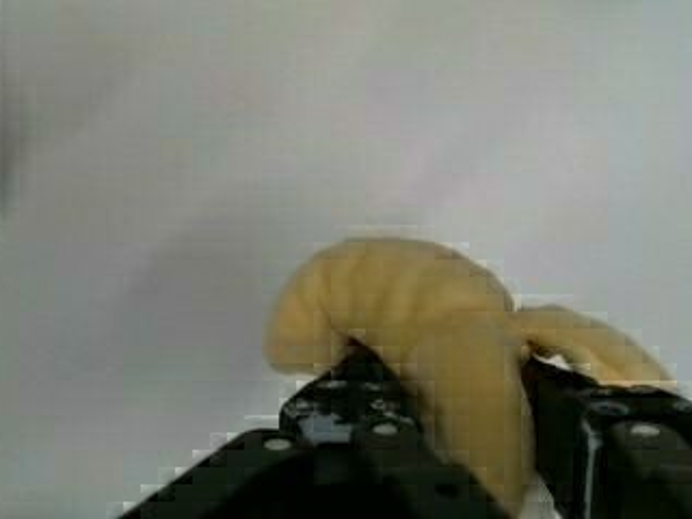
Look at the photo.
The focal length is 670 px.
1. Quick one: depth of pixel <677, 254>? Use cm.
about 26.4 cm
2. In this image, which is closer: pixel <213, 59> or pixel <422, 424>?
pixel <422, 424>
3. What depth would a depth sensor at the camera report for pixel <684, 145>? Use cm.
about 26.5 cm
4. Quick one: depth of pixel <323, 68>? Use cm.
about 27.2 cm
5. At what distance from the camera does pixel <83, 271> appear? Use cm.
about 27.0 cm
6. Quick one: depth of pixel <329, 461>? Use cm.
about 11.0 cm
